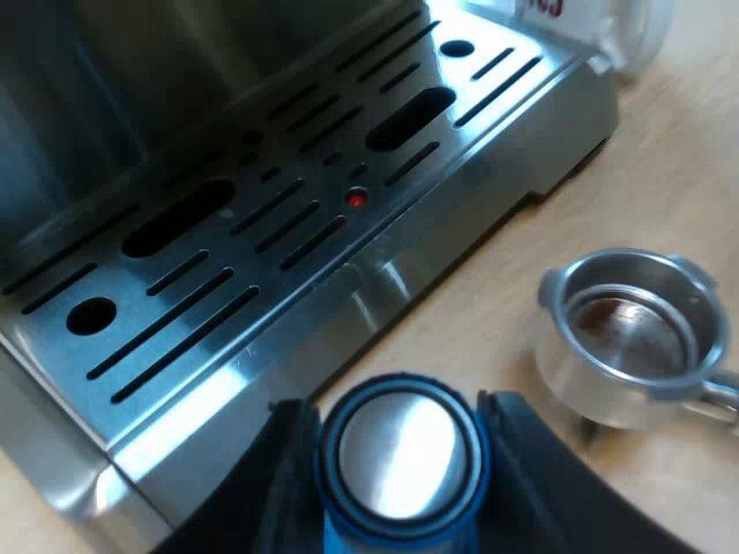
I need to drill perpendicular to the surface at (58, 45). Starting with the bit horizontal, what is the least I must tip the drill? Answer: 0 deg
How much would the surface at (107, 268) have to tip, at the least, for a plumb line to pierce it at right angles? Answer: 0 deg
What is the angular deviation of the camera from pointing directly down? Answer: 41 deg
